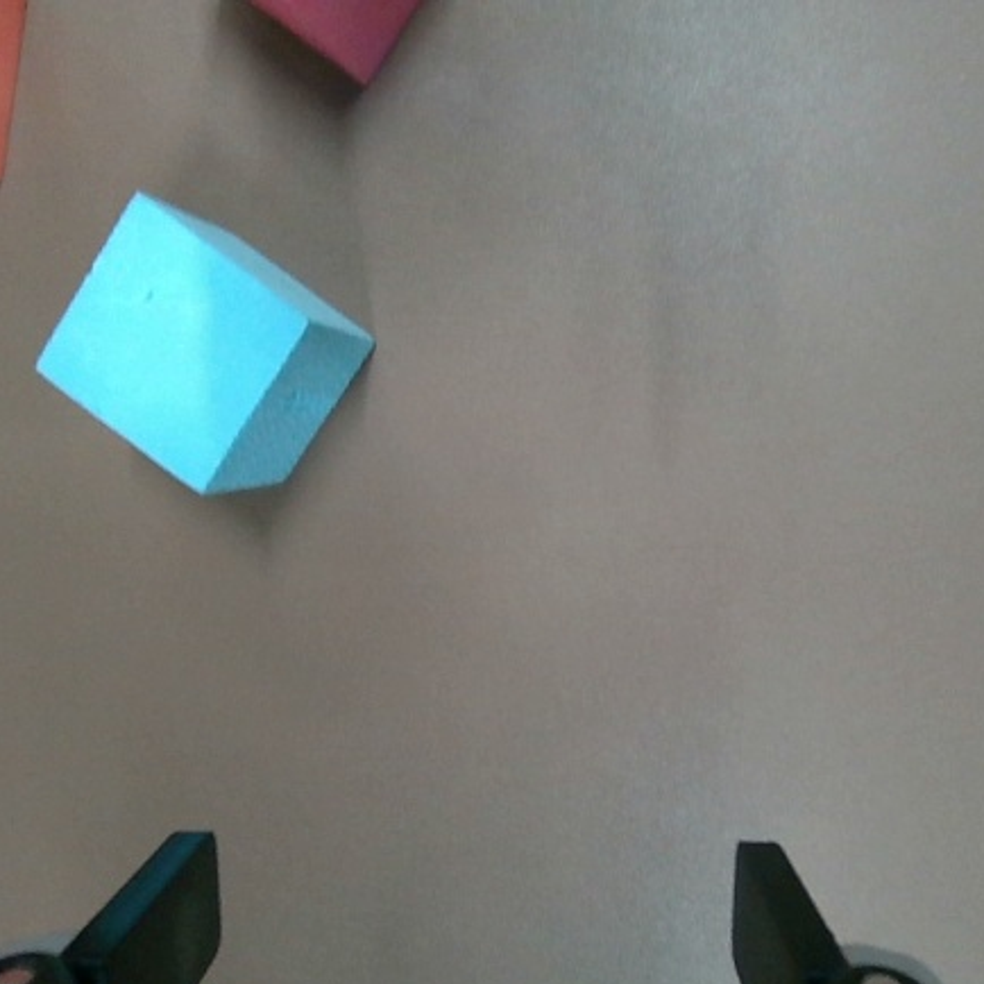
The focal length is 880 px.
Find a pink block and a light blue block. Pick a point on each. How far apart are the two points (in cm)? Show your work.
Pink block: at (357, 44), depth ≈ 26.3 cm
Light blue block: at (187, 341), depth ≈ 24.2 cm
Gap in the image plane ≈ 10.4 cm
Depth gap = 26.3 - 24.2 = 2.1 cm
Straight-line distance = sqrt(gap in the image plane^2 + depth gap^2) = sqrt(10.4^2 + 2.1^2) = 10.6 cm
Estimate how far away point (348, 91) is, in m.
0.284
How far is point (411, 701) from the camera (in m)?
0.309
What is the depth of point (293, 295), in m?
0.258
